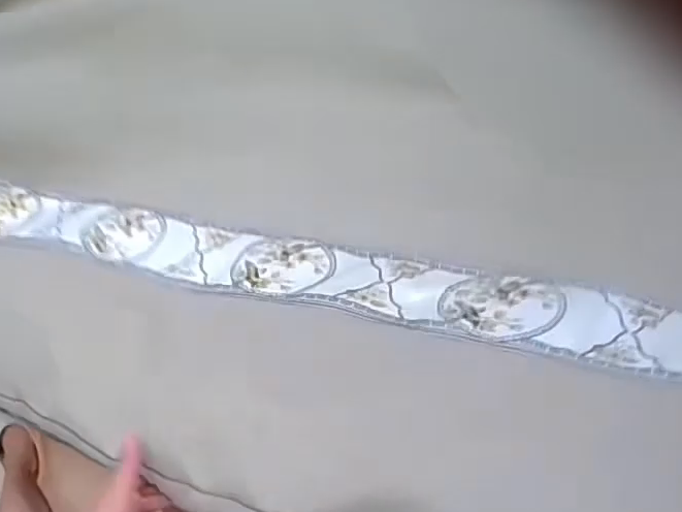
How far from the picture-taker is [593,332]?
0.553m

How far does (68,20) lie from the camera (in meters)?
0.980

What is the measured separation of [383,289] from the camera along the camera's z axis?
2.157 ft

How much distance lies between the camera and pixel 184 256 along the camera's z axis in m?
0.790

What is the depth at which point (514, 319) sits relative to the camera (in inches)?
22.96

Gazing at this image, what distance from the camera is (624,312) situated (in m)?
0.566

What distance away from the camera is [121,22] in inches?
40.01
